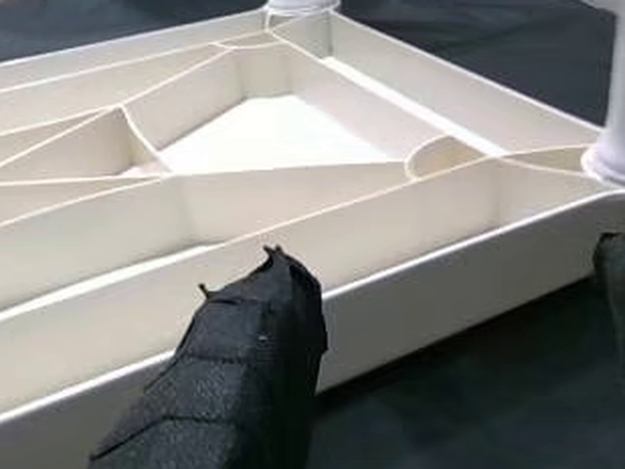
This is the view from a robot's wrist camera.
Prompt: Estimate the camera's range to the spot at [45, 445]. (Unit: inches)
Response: ~7.8 in

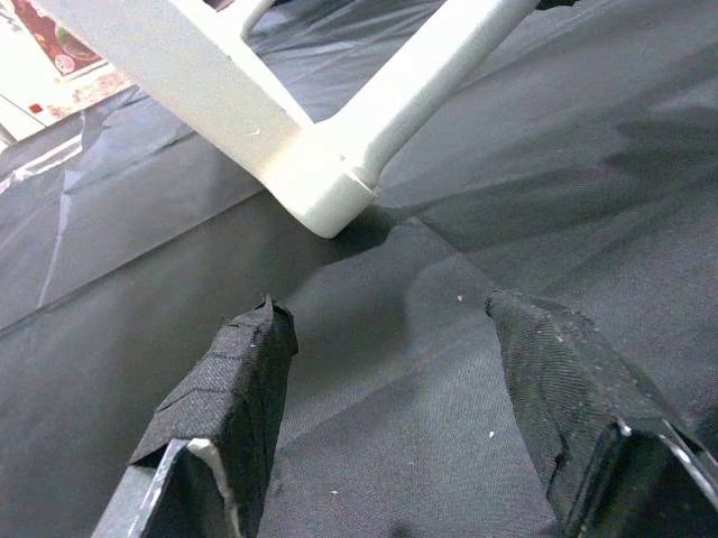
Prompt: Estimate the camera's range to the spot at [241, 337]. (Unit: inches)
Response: ~3.2 in

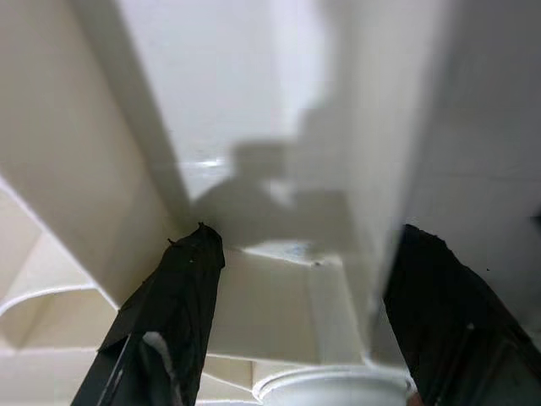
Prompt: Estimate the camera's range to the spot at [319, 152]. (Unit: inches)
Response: ~3.5 in

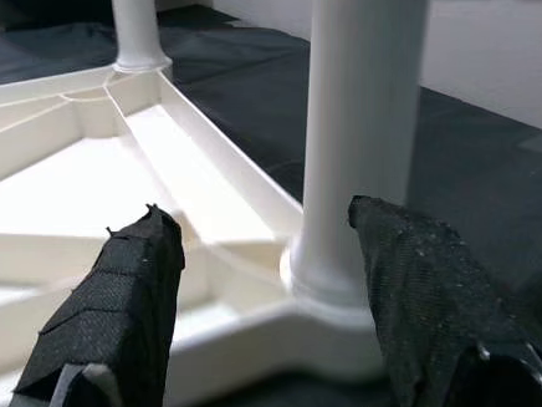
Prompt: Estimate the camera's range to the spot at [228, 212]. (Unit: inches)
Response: ~10.6 in

